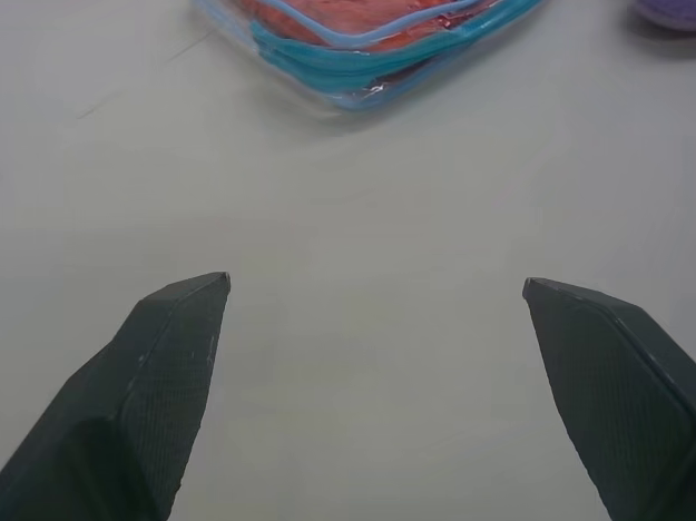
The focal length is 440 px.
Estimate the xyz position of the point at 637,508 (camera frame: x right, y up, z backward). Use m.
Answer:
(0.043, -0.037, -0.064)

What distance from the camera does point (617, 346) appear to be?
6.8cm

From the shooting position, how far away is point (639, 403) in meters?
0.06

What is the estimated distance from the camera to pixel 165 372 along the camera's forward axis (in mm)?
67

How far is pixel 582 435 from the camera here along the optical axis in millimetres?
76

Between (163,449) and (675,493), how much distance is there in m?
0.07

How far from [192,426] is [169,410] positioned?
0.037 ft

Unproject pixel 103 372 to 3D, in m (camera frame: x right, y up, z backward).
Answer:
(-0.034, -0.016, -0.060)

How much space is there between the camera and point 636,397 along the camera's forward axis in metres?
0.06

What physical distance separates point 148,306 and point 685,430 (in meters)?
0.08

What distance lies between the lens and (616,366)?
6.8 cm

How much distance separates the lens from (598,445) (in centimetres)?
7.2

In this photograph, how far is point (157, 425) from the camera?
0.06 meters

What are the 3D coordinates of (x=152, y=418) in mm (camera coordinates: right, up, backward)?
(-28, -23, -63)

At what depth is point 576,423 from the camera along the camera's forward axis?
0.08 m
